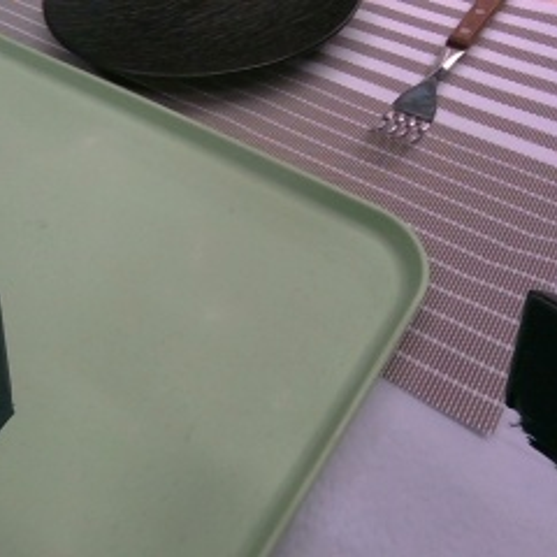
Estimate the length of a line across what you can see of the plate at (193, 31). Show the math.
Real size ~ 16.2 cm
Edge pixels: (56, 38), (330, 38)
Size in pixels = 330 - 56 = 274 px
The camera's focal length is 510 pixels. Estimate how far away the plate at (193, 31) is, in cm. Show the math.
Depth = focal length * real size / size in pixels = 510 * 16.2 / 274 = 30.2 cm
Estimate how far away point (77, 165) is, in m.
0.267
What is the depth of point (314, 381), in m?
0.195
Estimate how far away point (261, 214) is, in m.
0.240
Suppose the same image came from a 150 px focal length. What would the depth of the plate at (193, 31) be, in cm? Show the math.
Depth = focal length * real size / size in pixels = 150 * 16.2 / 274 = 8.9 cm
